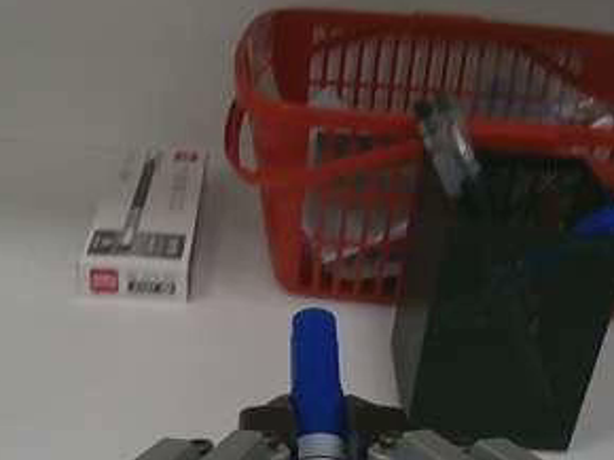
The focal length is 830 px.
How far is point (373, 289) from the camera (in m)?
0.44
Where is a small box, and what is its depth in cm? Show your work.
Pixel: (140, 242)
Edge pixels: (96, 215), (194, 229)
Size in the image = sqrt((194 - 96)^2 + (229 - 215)^2) = 99 px
Real size ≈ 5.7 cm
Depth = focal length * real size / size in the image = 830 * 5.7 / 99 = 47.8 cm
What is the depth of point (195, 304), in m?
0.44
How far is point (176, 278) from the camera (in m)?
0.43
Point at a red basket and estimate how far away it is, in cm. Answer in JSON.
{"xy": [333, 83], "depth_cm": 53.8}
